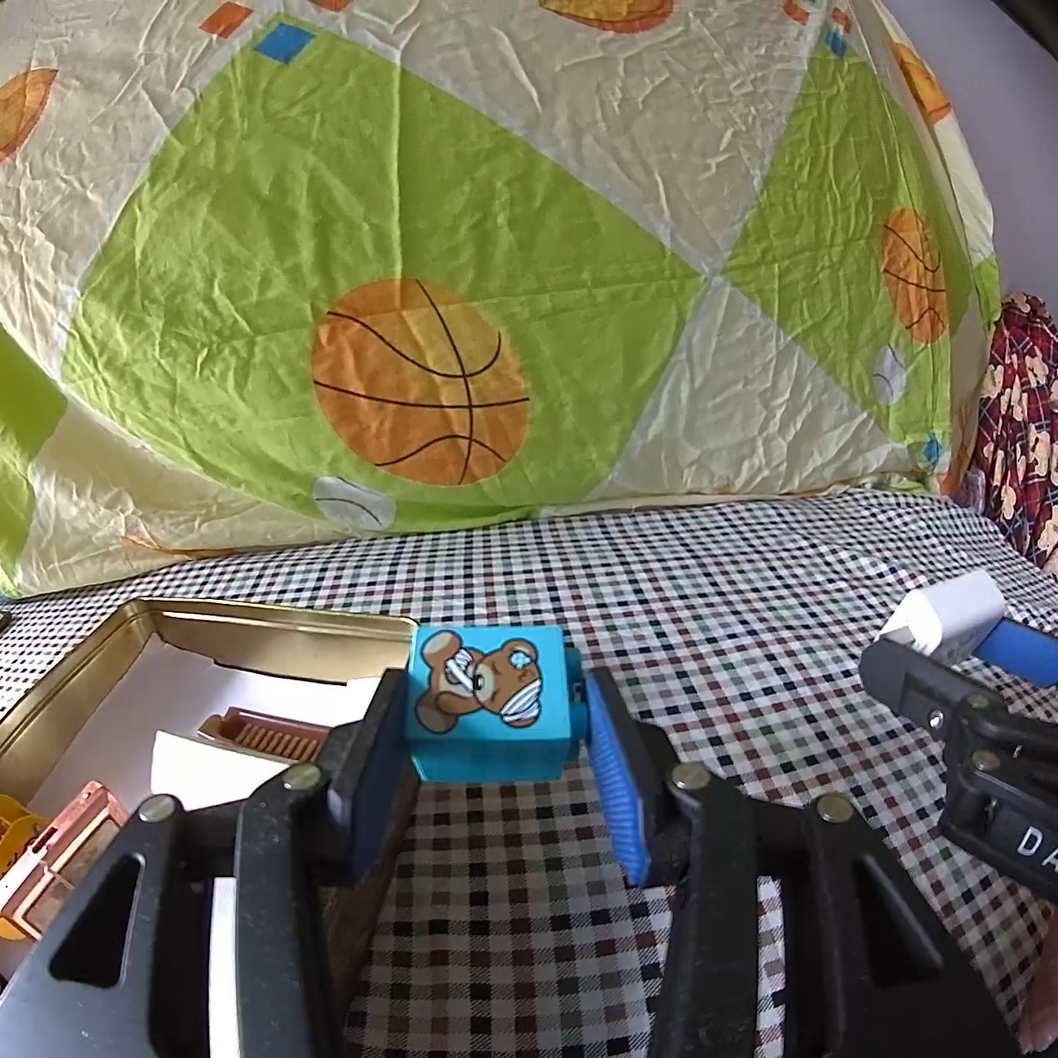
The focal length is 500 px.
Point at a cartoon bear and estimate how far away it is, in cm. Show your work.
Position in the image: (485, 699)
Endpoints: (428, 681), (540, 690)
Size in pixels = √((540 - 428)² + (690 - 681)²) = 112 px
Real size ≈ 2.6 cm
Distance from the camera = focal length × real size / size in pixels = 500 × 2.6 / 112 = 11.6 cm
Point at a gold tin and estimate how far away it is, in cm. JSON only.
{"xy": [264, 622], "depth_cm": 23.7}
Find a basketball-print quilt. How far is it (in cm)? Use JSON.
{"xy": [421, 382], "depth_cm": 33.6}
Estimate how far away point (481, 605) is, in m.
0.318
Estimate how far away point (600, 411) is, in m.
0.367
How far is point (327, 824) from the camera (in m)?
0.070
